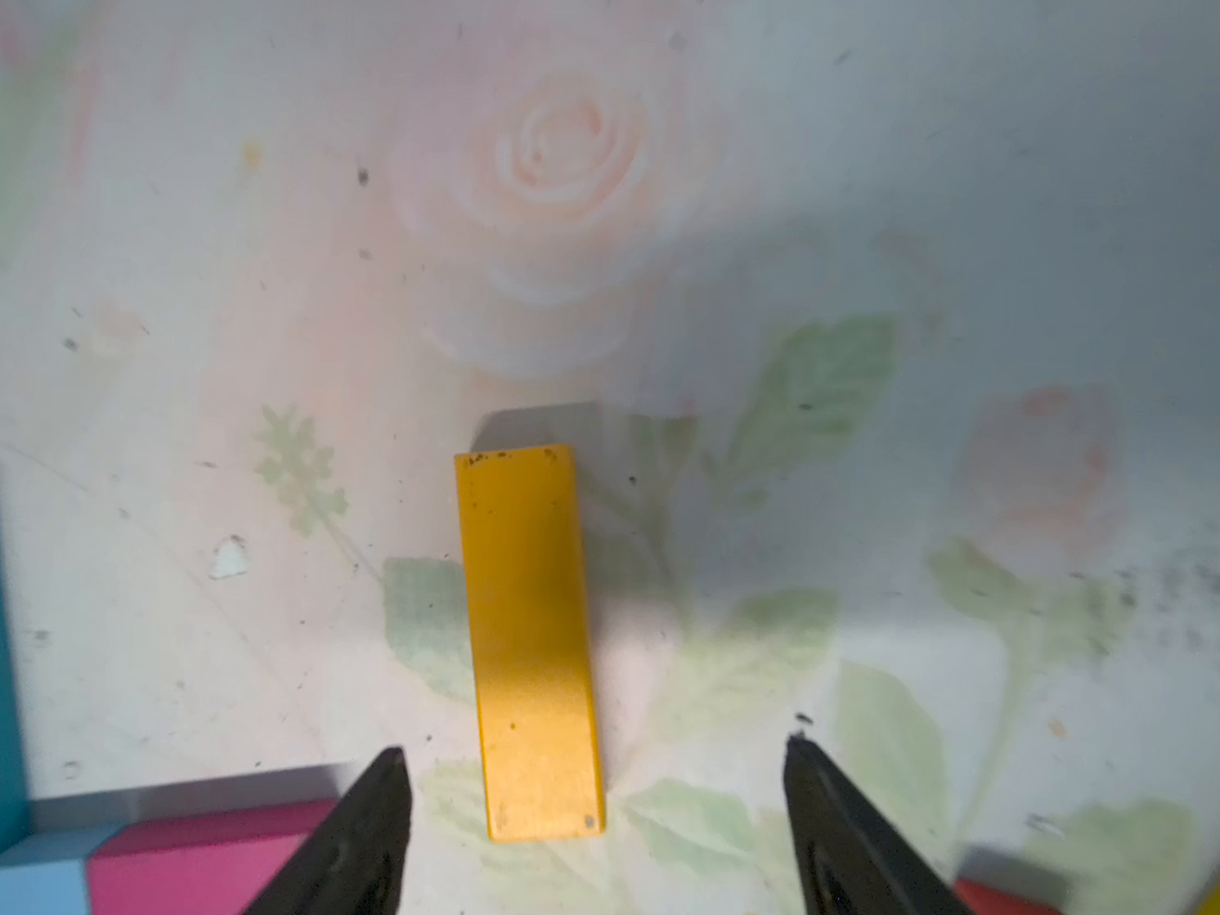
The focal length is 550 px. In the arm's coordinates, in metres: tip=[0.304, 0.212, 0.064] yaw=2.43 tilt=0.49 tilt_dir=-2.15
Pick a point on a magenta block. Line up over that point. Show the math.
Magenta block: at (198, 861)
Spot straight below the gripper: (610, 648)
Offset right in the image ≈ -0.105 m
Offset up in the image ≈ -0.048 m
Image right, in the arm's axes = (cos(yaw), sin(yaw)) = (cos(2.43), sin(2.43)) = (-0.757, 0.653)
Image up, in the arm's axes = (-sin(yaw), cos(yaw)) = (-0.653, -0.757)
Move = offset right × image right + offset up × image up = -0.105 × (-0.757, 0.653) + (-0.048) × (-0.653, -0.757) = (0.111, -0.032) m
New position = tip + move = (0.304, 0.212) + (0.111, -0.032) = (0.415, 0.180) m
Length of the move = √(0.111² + (-0.032)²) = 0.116 m
Already lined up (within 0.02 m)? 0.116 ≥ 0.02, so no
